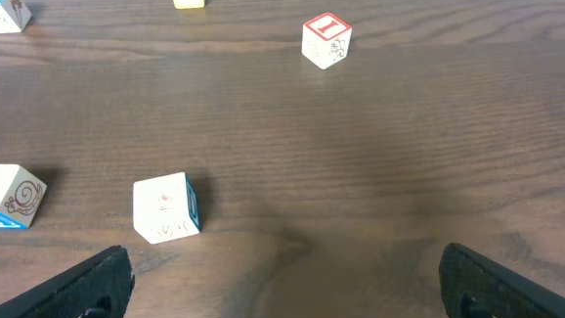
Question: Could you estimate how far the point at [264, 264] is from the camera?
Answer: about 18.8 cm

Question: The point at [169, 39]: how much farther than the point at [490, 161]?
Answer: about 7.2 cm

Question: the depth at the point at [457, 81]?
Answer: about 26.6 cm

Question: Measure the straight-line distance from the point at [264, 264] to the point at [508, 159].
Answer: about 18.7 cm

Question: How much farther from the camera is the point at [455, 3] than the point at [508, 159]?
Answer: about 10.1 cm

